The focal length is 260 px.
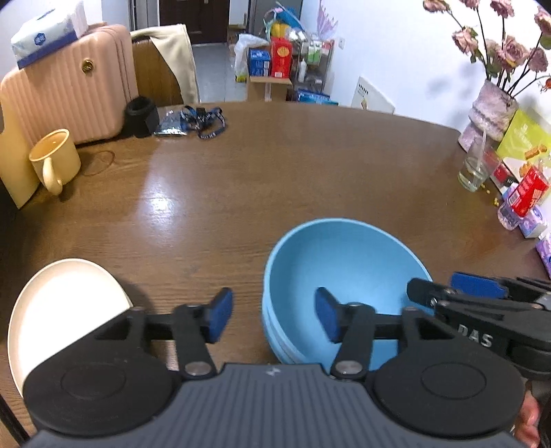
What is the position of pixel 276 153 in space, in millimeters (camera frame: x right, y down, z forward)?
(1, -143, 468)

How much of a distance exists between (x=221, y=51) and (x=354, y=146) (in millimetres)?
4112

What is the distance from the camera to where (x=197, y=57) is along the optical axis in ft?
10.433

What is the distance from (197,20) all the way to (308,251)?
4.977 m

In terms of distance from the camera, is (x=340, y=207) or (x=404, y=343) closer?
(x=404, y=343)

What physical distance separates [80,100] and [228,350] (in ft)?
1.702

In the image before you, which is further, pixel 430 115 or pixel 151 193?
pixel 430 115

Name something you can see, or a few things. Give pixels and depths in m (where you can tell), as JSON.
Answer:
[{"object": "yellow mug", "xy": [55, 159]}, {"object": "brown wooden table", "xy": [276, 172], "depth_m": 0.432}, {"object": "cream plate", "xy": [65, 303], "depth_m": 0.240}, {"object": "pink suitcase", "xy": [76, 79]}]

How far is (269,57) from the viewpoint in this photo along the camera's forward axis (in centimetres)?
164.3

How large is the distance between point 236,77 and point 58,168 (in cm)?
264.9

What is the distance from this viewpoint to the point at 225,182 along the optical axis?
405 millimetres

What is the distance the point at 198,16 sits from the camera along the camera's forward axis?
10.497 feet

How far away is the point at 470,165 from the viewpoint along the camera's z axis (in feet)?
1.500

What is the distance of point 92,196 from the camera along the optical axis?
0.361 m

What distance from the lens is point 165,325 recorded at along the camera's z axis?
3.60 inches

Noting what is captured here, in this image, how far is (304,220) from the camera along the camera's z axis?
1.235ft

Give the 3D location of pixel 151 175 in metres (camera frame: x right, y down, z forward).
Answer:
(-0.215, -0.093, 0.401)

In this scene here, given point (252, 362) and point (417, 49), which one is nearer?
point (252, 362)
